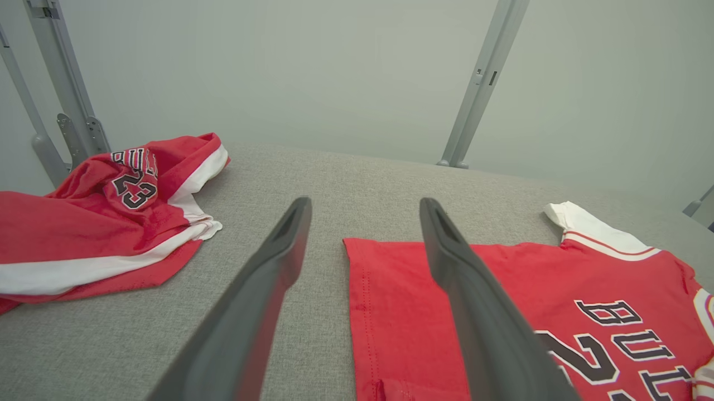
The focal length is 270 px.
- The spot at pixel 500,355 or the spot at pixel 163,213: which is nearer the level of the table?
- The spot at pixel 163,213 is lower.
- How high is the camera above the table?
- The camera is at 8.6 in.
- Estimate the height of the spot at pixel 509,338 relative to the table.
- It's 6.5 in up.
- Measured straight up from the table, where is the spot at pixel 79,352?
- It's 0.0 in up.
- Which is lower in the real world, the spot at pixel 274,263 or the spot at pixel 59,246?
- It's the spot at pixel 59,246.
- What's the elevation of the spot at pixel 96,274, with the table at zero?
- It's 0.6 in up.
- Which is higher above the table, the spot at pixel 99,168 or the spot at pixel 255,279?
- It's the spot at pixel 255,279.
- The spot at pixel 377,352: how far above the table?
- Its height is 0.0 in.
